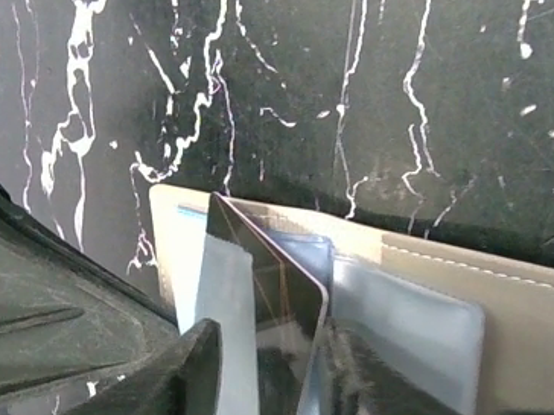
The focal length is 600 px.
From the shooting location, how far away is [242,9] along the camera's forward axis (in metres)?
0.170

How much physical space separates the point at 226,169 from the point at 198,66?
32 mm

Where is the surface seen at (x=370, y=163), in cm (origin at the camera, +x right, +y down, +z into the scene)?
(2.3, -1.1, 15.0)

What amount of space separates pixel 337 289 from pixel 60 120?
0.154m

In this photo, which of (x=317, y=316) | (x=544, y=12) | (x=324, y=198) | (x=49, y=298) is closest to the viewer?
(x=544, y=12)

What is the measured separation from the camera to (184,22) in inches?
7.39

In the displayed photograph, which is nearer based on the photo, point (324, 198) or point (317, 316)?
point (317, 316)

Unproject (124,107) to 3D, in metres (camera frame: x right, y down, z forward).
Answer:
(-0.054, -0.035, 0.218)

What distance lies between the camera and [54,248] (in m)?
0.198

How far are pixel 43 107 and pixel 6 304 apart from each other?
0.335 feet

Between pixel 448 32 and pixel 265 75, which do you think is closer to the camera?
pixel 448 32

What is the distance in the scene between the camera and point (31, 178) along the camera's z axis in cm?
27.8

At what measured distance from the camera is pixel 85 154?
242 millimetres

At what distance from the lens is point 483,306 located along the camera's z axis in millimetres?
126

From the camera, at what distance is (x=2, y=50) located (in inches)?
10.73

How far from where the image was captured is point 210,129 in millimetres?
189

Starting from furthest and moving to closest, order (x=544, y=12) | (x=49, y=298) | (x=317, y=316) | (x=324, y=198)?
(x=49, y=298), (x=324, y=198), (x=317, y=316), (x=544, y=12)

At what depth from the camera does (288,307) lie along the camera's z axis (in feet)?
0.488

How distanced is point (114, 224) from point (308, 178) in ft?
0.338

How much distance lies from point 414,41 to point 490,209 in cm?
4.1

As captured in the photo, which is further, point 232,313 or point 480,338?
point 232,313

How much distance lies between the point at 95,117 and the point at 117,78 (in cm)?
2.3

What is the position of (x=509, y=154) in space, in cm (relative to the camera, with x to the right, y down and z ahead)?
(4.9, -1.1, 12.5)
